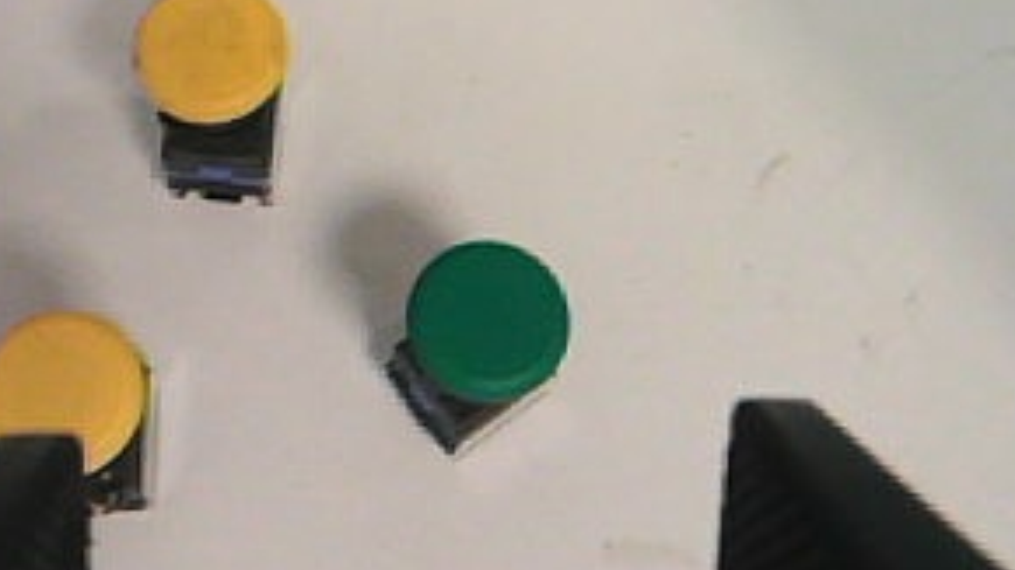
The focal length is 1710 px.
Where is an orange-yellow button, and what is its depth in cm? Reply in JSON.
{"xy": [211, 36], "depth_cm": 42.3}
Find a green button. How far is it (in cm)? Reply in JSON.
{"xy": [491, 323], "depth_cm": 39.9}
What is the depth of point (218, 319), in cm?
47.7
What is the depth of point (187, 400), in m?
0.469
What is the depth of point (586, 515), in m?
0.462
